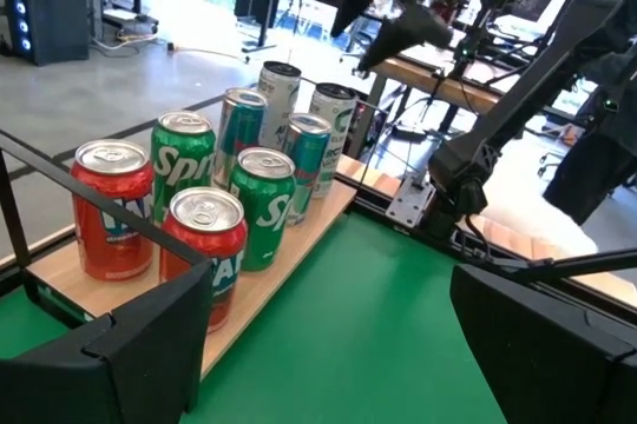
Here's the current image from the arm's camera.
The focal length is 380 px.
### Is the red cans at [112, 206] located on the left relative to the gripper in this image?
yes

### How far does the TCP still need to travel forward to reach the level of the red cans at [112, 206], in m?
0.137 metres from the fingertips.

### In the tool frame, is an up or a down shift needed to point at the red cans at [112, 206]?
Move the gripper down.

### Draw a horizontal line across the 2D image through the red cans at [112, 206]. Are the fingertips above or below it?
The fingertips appear below the red cans at [112, 206] in the 2D image.

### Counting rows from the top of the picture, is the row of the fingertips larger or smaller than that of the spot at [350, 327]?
The row number is smaller for the fingertips.

